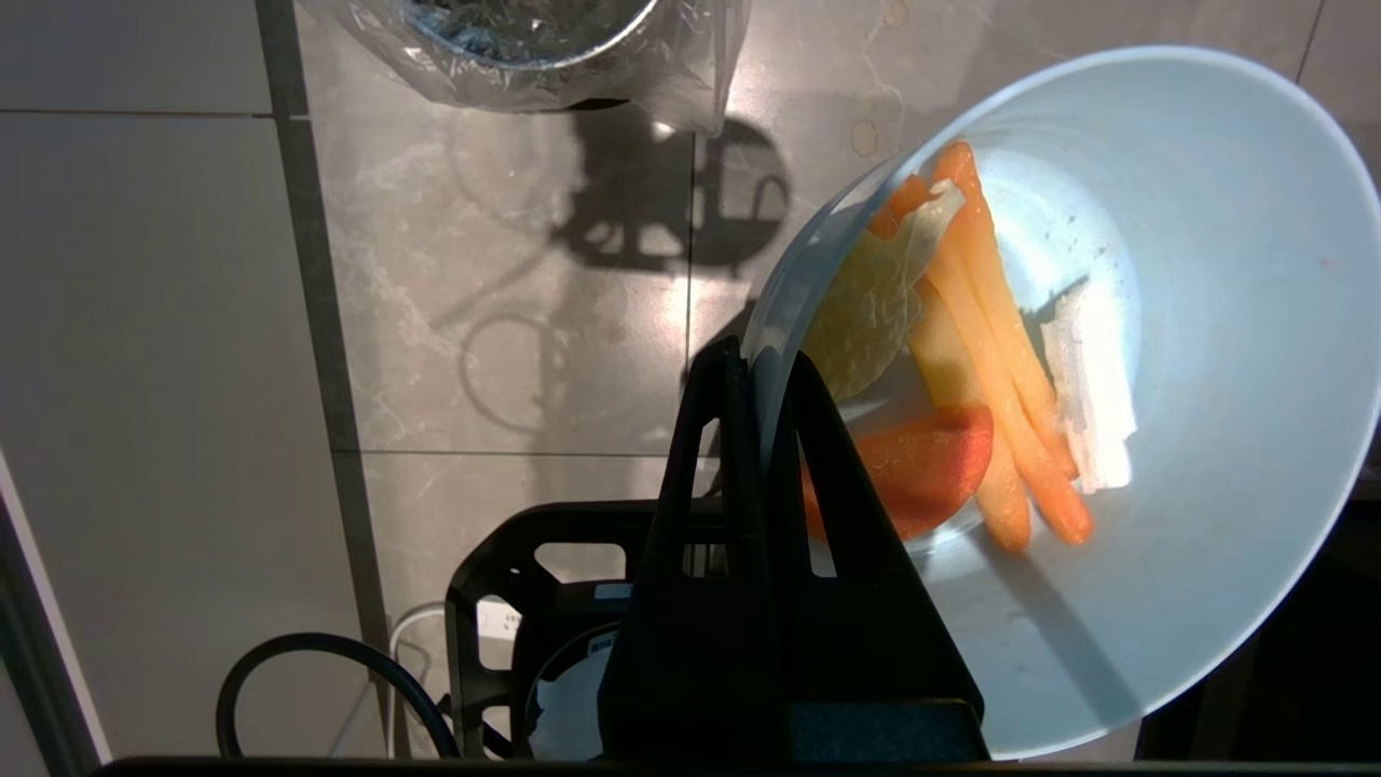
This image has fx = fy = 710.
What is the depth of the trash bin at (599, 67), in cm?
45.2
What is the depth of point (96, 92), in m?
0.397
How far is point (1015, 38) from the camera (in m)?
0.663
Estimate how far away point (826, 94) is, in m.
0.674
